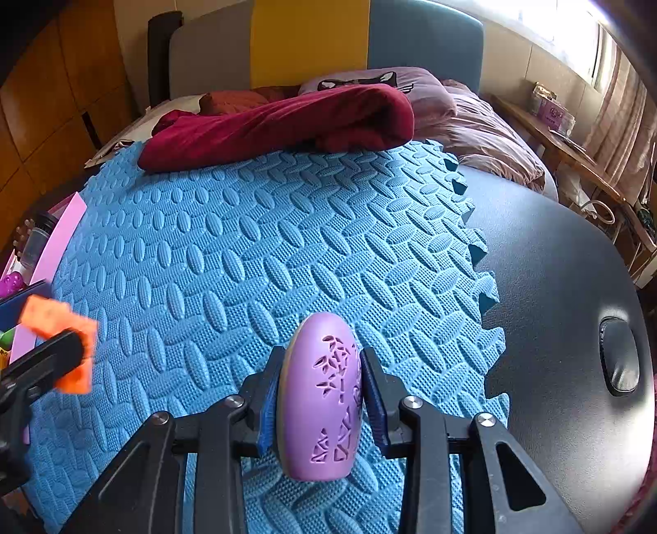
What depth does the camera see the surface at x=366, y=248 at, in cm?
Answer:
around 17.0 cm
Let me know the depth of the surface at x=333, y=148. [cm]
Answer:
around 22.6 cm
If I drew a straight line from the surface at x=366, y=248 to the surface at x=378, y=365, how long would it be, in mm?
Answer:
around 91 mm
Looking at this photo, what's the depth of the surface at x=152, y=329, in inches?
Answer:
around 5.3 in
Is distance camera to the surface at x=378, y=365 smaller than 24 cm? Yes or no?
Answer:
yes
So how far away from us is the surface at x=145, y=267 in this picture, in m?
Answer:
around 0.160 m
